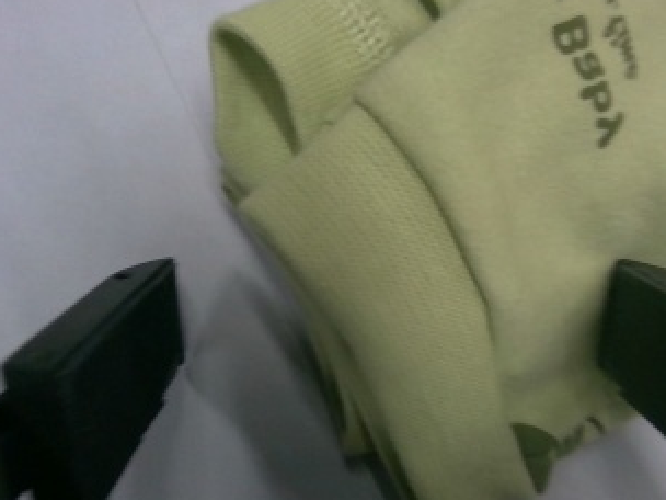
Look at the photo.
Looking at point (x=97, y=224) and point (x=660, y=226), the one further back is point (x=97, y=224).
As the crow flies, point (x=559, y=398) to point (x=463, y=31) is 0.06 metres.
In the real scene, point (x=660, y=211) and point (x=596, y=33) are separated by 0.03 metres, point to point.
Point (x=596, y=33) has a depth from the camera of 0.08 metres.
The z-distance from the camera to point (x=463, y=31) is 0.07 metres.
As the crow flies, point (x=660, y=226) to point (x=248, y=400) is 0.08 metres.
